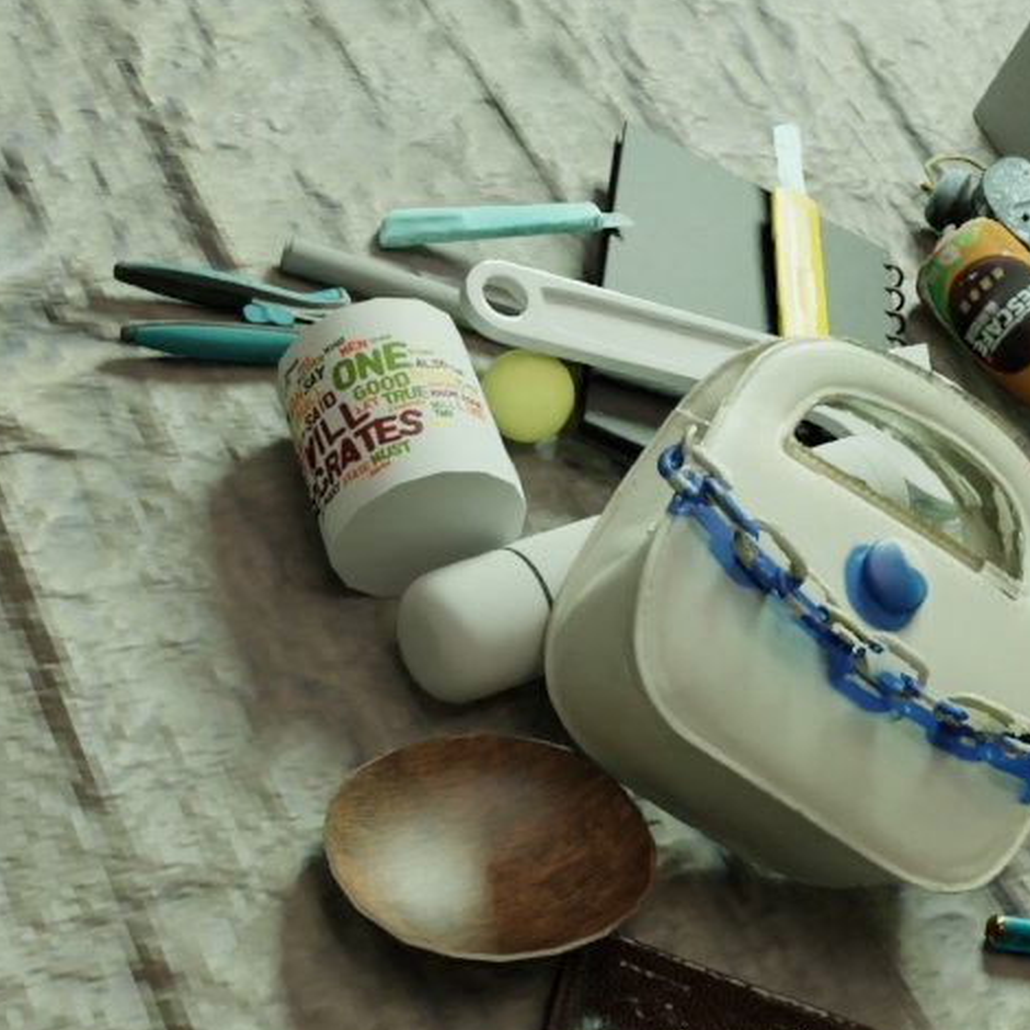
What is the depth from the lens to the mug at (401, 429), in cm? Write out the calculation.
Edge pixels: (339, 308), (442, 567)
Physical span across the line of sight ≈ 10.9 cm
Span in pixels = √((442 - 339)² + (567 - 308)²) = 279 px
Focal length ≈ 2010 px
Depth = focal length × physical span / span in pixels = 2010 × 10.9 / 279 = 78.5 cm
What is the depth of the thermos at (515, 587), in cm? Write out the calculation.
Edge pixels: (402, 660), (925, 468)
Physical span across the line of sight ≈ 22.1 cm
Span in pixels = √((925 - 402)² + (660 - 468)²) = 557 px
Depth = focal length × physical span / span in pixels = 2010 × 22.1 / 557 = 79.8 cm
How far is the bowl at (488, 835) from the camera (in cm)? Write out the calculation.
Edge pixels: (323, 847), (654, 847)
Physical span across the line of sight ≈ 11.3 cm
Span in pixels = 654 - 323 = 331 px
Depth = focal length × physical span / span in pixels = 2010 × 11.3 / 331 = 68.6 cm
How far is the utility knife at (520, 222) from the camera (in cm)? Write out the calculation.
Edge pixels: (375, 240), (631, 217)
Physical span across the line of sight ≈ 11.9 cm
Span in pixels = √((631 - 375)² + (240 - 217)²) = 257 px
Depth = focal length × physical span / span in pixels = 2010 × 11.9 / 257 = 93.1 cm
